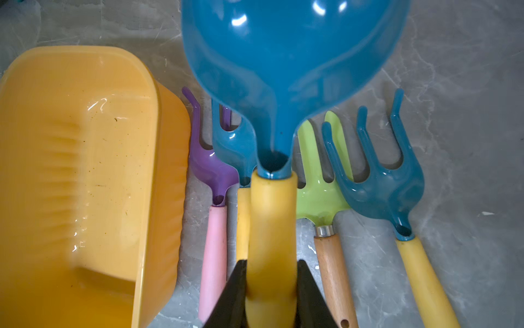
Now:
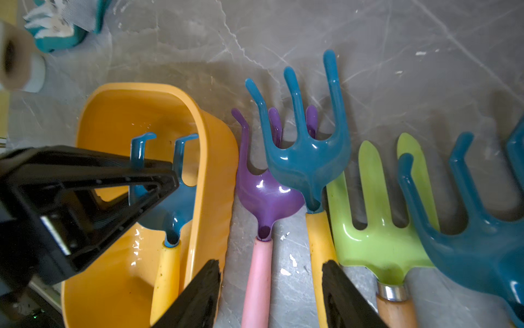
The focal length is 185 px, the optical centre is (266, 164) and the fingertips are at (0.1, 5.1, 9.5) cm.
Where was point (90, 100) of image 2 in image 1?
[13, 66]
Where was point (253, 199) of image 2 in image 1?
[207, 172]
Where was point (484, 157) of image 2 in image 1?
[379, 126]
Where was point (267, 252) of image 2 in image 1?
[222, 217]
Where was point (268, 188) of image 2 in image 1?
[220, 161]
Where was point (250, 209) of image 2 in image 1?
[205, 180]
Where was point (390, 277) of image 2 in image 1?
[323, 222]
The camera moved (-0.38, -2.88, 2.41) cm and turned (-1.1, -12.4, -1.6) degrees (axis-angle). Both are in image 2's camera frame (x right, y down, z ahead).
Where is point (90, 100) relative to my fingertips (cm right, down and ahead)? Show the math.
Same point in image 1: (13, 66)
Lens distortion: small, but non-square pixels can throw off triangulation
Depth by eye ~ 17.4 cm
Right of the camera ~ -16.7 cm
Down from the camera ~ -5.7 cm
Offset = (right, down, depth) - fingertips = (-16.7, -5.7, 17.4) - (0.1, 5.1, 9.5) = (-16.8, -10.8, 7.9) cm
Would closing now pinch that exact spot? no
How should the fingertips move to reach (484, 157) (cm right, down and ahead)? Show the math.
Same point in image 1: (379, 126)
Lens distortion: small
Corrected for the turn = (379, 126) rotated by (1.1, 12.4, 1.6) degrees = (446, 119)
Parallax in x = 446 - 484 = -38 px
Pixels from centre = 446 - 266 = 180 px
Depth = (focal length * move right - pixels from centre * move ahead) / parallax = (185 * (-0.38) - 180 * 2.41) / (-38) = (-70.3 - 433.8) / (-38) = -504.1 / (-38) = 13.3 cm
Right of the camera = (x - centre x) * depth / focal length = (484 - 266) * 13.3 / 185 = 15.7 cm
Down from the camera = (y - centre y) * depth / focal length = (157 - 164) * 13.3 / 185 = -0.5 cm
Offset = (right, down, depth) - fingertips = (15.7, -0.5, 13.3) - (0.1, 5.1, 9.5) = (15.6, -5.6, 3.8) cm
Would closing now pinch that exact spot? no
